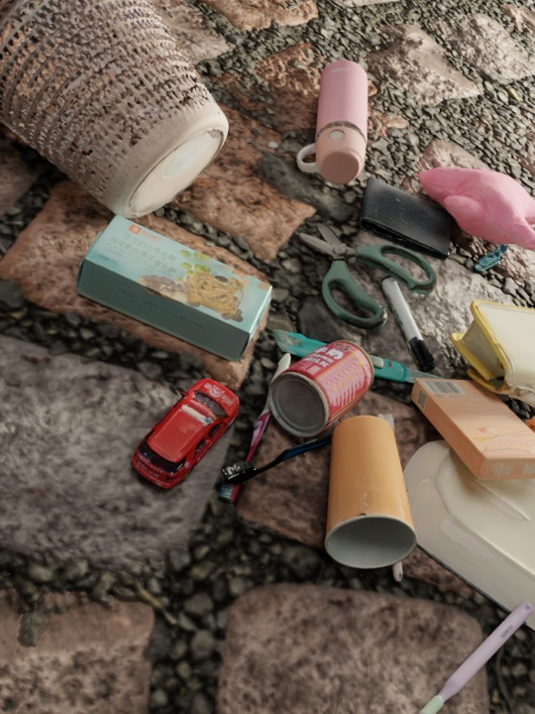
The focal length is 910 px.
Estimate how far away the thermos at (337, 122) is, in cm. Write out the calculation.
Edge pixels: (359, 65), (325, 181)
Real size across the line of sight ~ 15.5 cm
Size in the image = sqrt((359 - 325)**2 + (181 - 65)**2) = 121 px
Distance = focal length * real size / size in the image = 910 * 15.5 / 121 = 116.6 cm
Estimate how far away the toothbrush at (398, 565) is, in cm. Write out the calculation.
Edge pixels: (386, 413), (401, 581)
Real size across the line of sight ~ 15.8 cm
Size in the image = sqrt((401 - 386)**2 + (581 - 413)**2) = 169 px
Distance = focal length * real size / size in the image = 910 * 15.8 / 169 = 85.1 cm
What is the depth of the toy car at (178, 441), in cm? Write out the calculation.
Edge pixels: (226, 386), (145, 479)
Real size across the line of sight ~ 10.7 cm
Size in the image = sqrt((226 - 145)**2 + (479 - 386)**2) = 123 px
Distance = focal length * real size / size in the image = 910 * 10.7 / 123 = 79.2 cm
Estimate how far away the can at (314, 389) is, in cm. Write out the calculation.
Edge pixels: (274, 419), (367, 353)
Real size across the line of sight ~ 10.8 cm
Size in the image = sqrt((367 - 274)**2 + (419 - 353)**2) = 114 px
Distance = focal length * real size / size in the image = 910 * 10.8 / 114 = 86.2 cm
